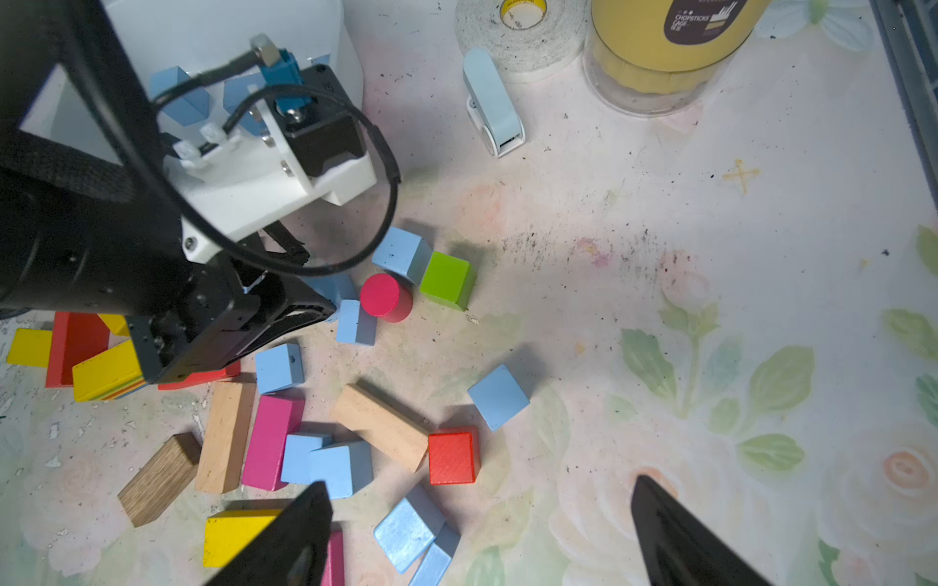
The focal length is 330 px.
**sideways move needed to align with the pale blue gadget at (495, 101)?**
It's 1.4 centimeters right.

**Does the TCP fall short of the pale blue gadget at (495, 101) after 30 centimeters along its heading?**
No

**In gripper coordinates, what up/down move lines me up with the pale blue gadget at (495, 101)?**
The gripper should go 10.4 centimeters up.

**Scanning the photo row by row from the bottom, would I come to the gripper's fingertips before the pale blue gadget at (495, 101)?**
Yes.

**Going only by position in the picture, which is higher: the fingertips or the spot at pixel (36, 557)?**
The fingertips are higher in the picture.

